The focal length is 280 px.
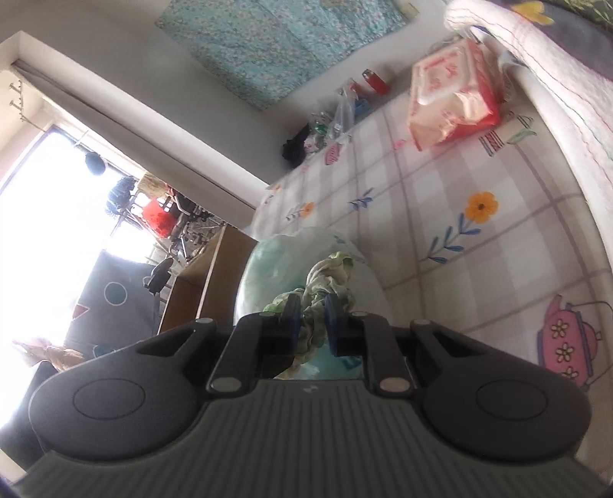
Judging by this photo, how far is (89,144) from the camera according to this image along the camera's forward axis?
2351mm

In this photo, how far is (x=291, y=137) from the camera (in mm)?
2165

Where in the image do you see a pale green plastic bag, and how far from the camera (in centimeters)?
[276, 264], 31.8 centimeters

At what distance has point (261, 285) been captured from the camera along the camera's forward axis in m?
0.306

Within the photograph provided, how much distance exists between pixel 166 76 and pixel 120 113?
399mm

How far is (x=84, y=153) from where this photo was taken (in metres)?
2.344

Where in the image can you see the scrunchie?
(326, 280)

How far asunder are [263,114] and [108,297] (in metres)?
2.143

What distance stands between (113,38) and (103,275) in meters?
2.061

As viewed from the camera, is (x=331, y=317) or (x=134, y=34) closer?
(x=331, y=317)

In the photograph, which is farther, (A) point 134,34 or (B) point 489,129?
(A) point 134,34

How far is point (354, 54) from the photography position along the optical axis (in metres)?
1.586

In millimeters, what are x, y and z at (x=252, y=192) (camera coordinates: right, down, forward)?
(-419, -294, 1987)

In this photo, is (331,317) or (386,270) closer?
(331,317)

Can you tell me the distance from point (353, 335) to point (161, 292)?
288.8 cm

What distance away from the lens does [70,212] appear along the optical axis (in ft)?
7.019

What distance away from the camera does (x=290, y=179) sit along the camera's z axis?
73.0cm

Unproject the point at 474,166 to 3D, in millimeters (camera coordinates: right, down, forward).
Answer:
(185, -76, 280)

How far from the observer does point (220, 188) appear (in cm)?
197.8
